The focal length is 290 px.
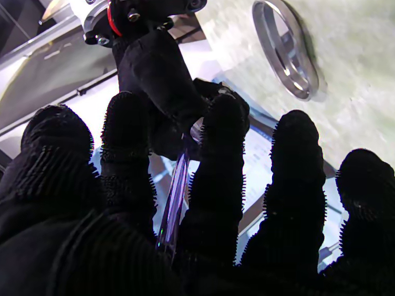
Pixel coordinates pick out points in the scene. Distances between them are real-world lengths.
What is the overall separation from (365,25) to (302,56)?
13.1 centimetres

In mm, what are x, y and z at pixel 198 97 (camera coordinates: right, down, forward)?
(0, -31, 174)

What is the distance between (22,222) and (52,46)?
2.60 m

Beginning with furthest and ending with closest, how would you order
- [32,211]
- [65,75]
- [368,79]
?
[65,75]
[368,79]
[32,211]

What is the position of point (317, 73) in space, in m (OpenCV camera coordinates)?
(0.192, -0.119, 0.453)

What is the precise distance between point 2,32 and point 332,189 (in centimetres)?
497.3

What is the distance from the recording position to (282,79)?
548 millimetres

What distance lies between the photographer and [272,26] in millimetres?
476

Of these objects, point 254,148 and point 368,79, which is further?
point 254,148

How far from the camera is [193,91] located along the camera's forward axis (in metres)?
0.18

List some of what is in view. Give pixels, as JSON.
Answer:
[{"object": "clear rod", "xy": [173, 200]}]

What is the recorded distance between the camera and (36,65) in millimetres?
1966

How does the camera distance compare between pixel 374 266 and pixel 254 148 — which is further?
pixel 254 148

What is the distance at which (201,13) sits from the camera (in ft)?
2.74

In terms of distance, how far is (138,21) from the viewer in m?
0.23

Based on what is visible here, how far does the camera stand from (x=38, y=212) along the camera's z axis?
66mm

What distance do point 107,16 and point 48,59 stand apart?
2.11 meters

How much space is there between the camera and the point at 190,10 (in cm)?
22.6
